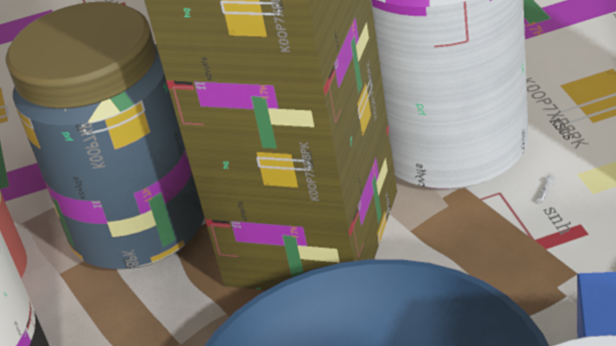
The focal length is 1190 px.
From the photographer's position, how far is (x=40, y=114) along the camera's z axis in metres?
0.501

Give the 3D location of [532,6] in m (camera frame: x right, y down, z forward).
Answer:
(0.128, -0.095, 0.678)

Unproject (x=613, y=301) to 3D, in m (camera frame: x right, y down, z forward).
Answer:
(0.097, 0.041, 0.376)

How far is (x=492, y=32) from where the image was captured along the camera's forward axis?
509mm

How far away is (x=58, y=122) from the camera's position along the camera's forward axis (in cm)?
49.7

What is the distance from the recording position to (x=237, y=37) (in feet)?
1.448

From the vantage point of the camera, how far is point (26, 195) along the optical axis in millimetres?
614

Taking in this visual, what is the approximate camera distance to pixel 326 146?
1.523ft

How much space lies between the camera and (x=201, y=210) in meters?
0.563

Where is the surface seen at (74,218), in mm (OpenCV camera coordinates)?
(-104, 20, 535)

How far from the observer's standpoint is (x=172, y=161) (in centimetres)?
53.0

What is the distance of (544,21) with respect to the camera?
66.5cm
